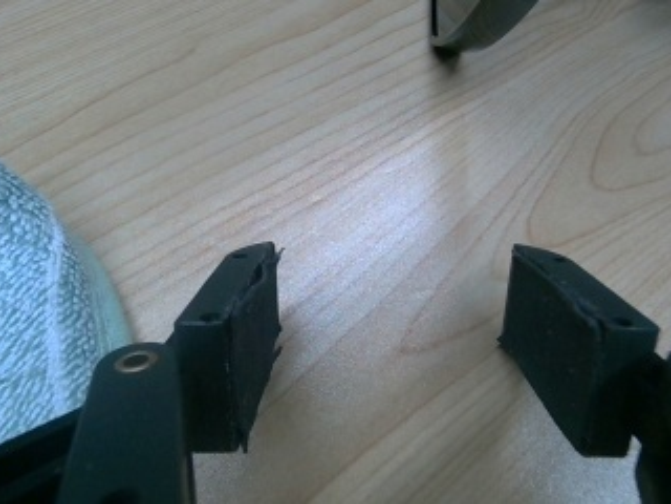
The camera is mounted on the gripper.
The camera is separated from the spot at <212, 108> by 14.7 cm.
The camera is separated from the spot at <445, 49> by 16.0 cm.
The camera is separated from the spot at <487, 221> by 12.2 cm.
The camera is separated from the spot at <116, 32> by 16.9 cm.
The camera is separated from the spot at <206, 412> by 6.9 cm.
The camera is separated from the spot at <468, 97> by 14.7 cm.
